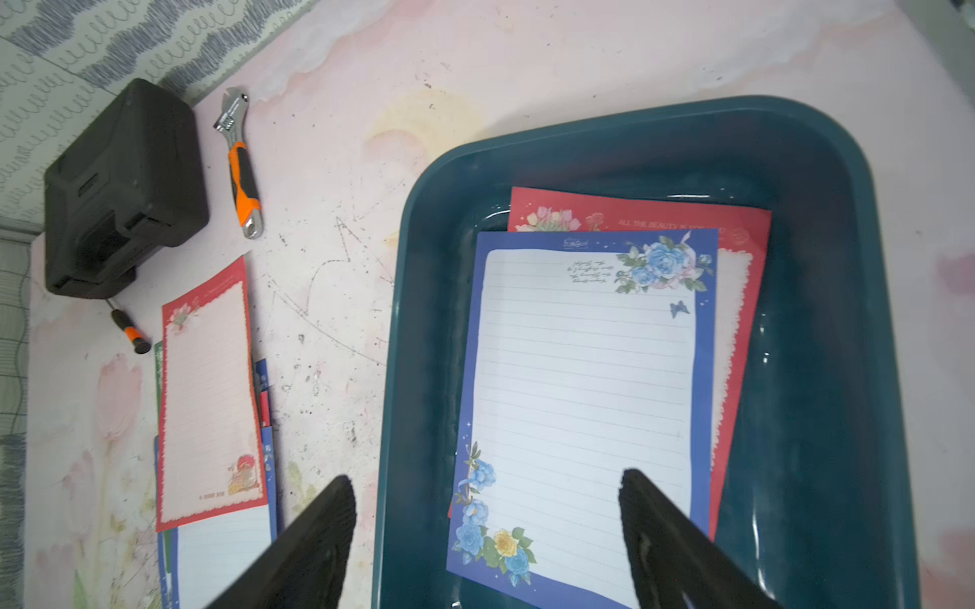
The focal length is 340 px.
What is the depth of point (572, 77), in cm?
28.4
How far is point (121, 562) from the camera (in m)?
0.412
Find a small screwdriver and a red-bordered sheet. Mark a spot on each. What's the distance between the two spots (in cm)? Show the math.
Small screwdriver: at (120, 318), depth ≈ 46.1 cm
Red-bordered sheet: at (211, 472), depth ≈ 37.1 cm
Difference in the image plane ≈ 24.7 cm
Depth difference = 46.1 - 37.1 = 9.0 cm
Straight-line distance = √(difference in the image plane² + depth difference²) = √(24.7² + 9.0²) = 26.3 cm
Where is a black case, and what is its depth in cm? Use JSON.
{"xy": [123, 184], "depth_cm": 39.5}
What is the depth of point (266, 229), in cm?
39.3
